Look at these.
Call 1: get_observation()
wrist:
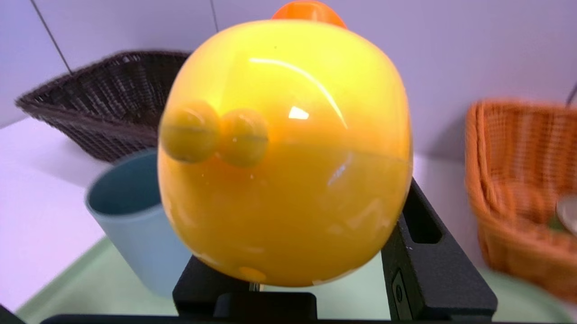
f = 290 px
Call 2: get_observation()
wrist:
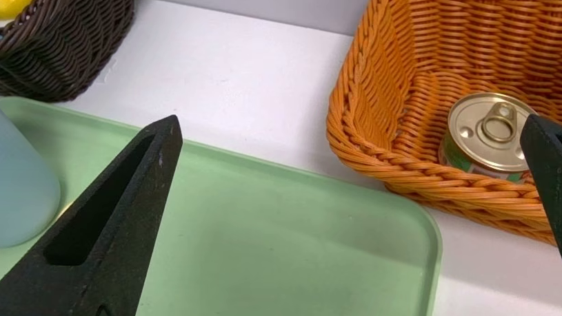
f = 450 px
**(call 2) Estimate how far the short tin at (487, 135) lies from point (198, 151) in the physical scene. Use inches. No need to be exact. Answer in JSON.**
{"answer_in": 8}

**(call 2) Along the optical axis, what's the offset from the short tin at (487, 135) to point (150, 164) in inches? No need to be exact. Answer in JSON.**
{"answer_in": -7}

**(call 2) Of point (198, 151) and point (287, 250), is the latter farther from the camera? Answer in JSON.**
{"answer": false}

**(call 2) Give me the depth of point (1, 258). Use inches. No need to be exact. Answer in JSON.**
{"answer_in": 12}

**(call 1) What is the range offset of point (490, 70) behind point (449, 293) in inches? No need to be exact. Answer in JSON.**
{"answer_in": 9}

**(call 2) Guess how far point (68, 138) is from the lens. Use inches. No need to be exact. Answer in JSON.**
{"answer_in": 14}

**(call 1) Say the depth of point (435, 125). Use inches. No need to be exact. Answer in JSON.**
{"answer_in": 14}

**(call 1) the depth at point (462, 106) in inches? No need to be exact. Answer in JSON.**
{"answer_in": 13}

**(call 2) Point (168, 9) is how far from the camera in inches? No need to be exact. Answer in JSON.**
{"answer_in": 18}

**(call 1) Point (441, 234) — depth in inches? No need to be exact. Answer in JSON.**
{"answer_in": 3}

